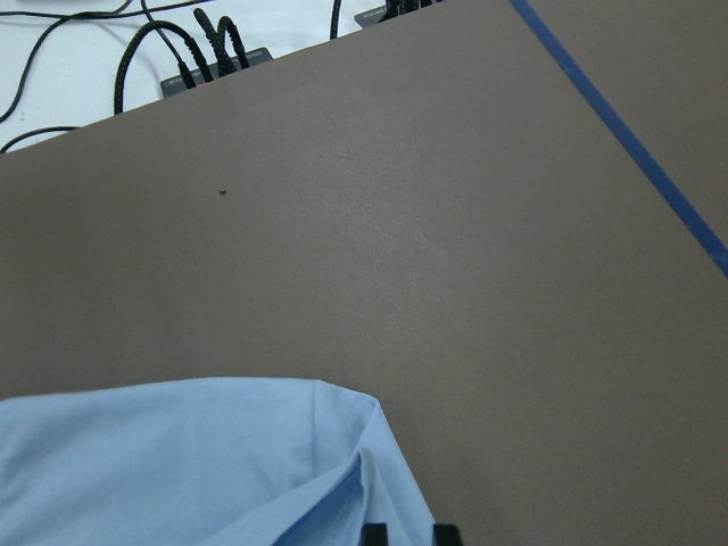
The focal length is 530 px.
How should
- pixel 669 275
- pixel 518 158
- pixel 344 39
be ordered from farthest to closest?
1. pixel 344 39
2. pixel 518 158
3. pixel 669 275

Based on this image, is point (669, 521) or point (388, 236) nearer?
point (669, 521)

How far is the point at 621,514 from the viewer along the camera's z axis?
0.698 feet

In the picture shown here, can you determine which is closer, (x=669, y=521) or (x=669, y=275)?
(x=669, y=521)

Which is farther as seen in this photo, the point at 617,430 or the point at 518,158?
the point at 518,158

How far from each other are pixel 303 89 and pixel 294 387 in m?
0.180

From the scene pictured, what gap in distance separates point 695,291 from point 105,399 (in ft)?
0.923

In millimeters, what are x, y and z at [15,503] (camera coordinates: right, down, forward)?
(-148, 98, 221)

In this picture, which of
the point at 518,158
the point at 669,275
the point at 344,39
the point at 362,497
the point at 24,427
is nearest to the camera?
the point at 362,497

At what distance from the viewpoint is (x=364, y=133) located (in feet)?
0.984

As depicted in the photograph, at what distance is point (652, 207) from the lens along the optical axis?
273 mm

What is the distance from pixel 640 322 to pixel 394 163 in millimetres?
148

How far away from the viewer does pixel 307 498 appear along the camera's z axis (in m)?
0.211

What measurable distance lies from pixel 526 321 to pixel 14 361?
243 mm

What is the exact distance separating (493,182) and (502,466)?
0.144 m

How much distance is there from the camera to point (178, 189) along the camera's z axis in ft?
0.942

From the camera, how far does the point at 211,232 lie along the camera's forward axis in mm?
275

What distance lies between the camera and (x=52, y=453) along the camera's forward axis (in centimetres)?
22.9

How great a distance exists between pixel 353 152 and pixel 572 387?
0.165 m

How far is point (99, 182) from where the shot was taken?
0.953ft

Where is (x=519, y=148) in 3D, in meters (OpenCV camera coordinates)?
(0.085, -0.068, 0.292)

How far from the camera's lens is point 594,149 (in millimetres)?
290

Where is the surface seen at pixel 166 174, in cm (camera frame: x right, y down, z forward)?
(-11.0, -5.4, 29.1)
